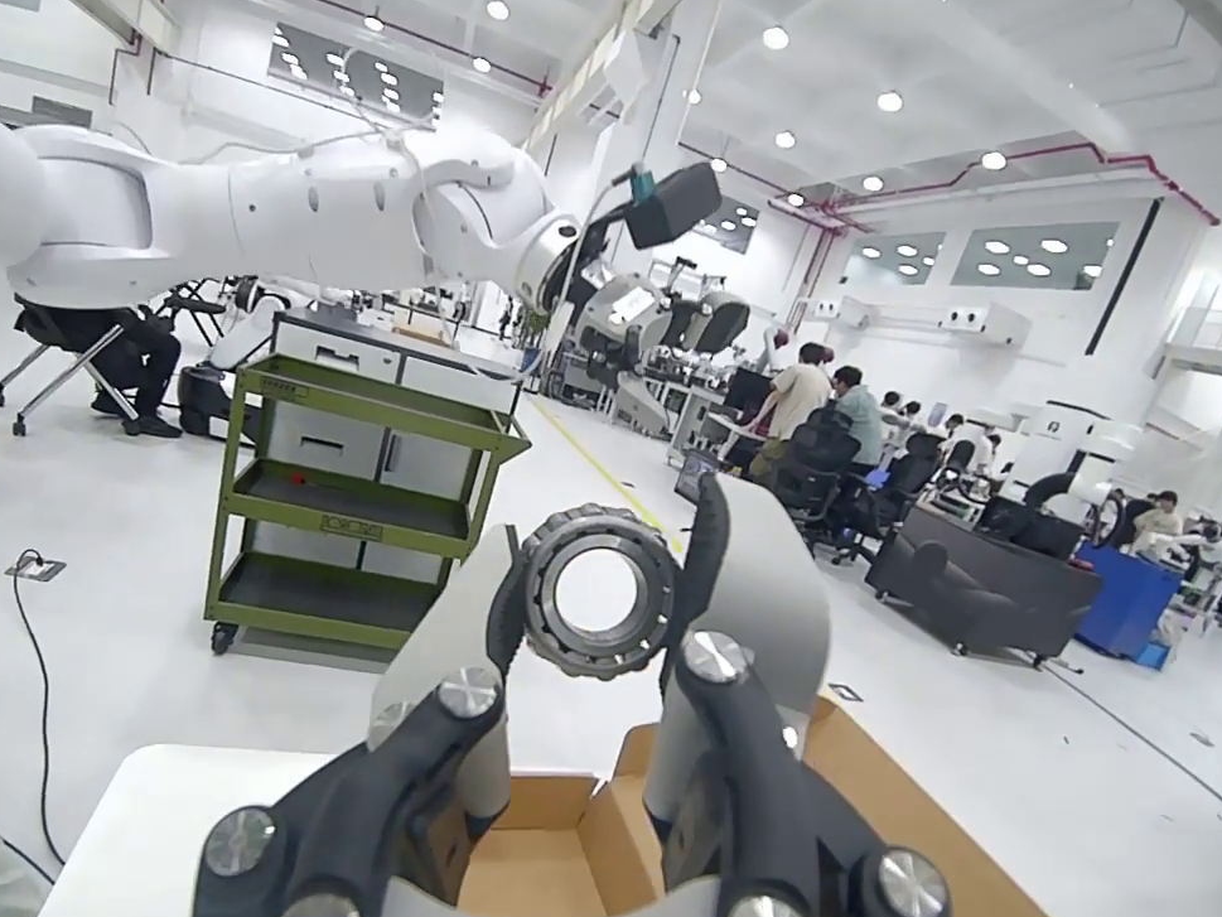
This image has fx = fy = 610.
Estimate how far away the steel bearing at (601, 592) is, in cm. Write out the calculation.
True size ~ 3.5 cm
Edge pixels: (596, 505), (607, 678)
Size in the image = sqrt((607 - 596)**2 + (678 - 505)**2) = 173 px
Distance from the camera = focal length * true size / size in the image = 610 * 3.5 / 173 = 12.3 cm
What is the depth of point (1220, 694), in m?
3.686
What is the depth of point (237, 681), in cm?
148.7
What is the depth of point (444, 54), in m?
5.895
